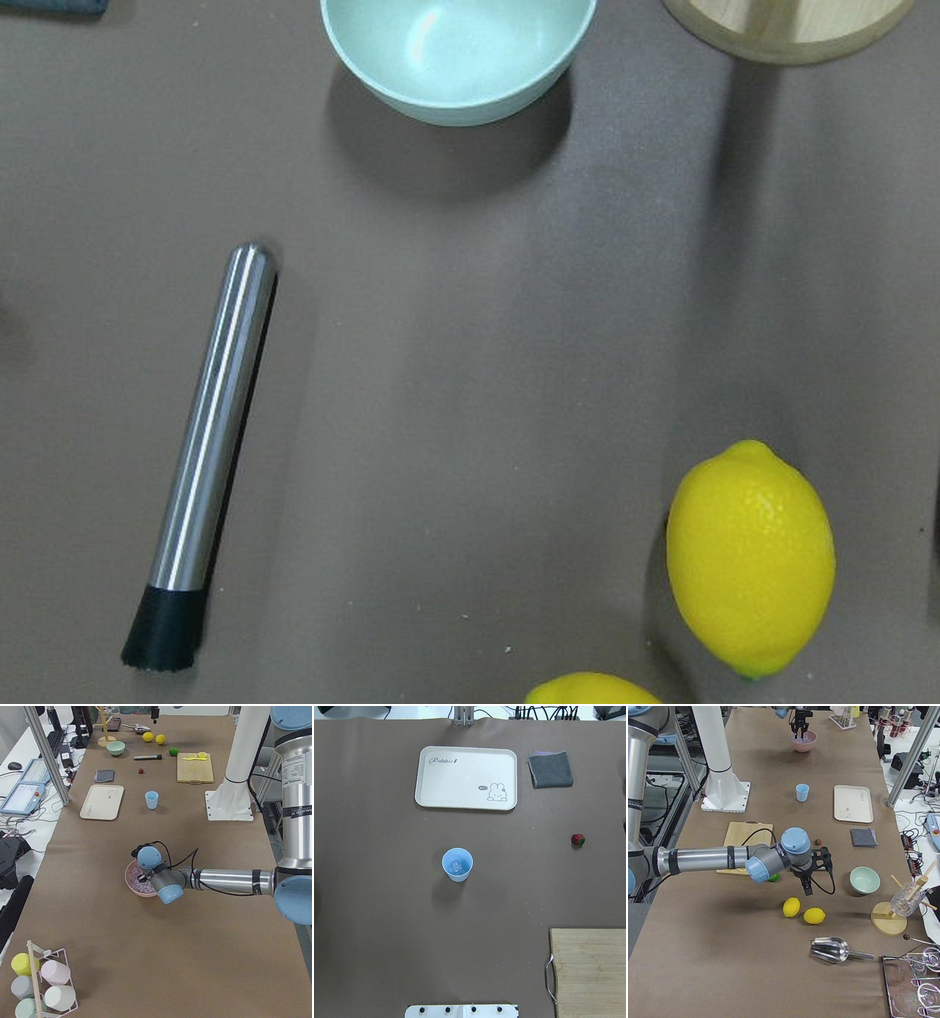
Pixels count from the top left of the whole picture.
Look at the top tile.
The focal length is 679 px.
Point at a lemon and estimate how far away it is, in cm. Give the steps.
Position in the image: (750, 557)
Endpoints: (688, 625), (812, 486)
Span in pixels = √((812 − 688)² + (625 − 486)²) = 186 px
True span ≈ 7.5 cm
Distance from the camera = focal length × true span / span in pixels = 679 × 7.5 / 186 = 27.4 cm
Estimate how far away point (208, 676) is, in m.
0.327
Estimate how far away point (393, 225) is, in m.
0.363
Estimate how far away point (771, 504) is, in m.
0.262
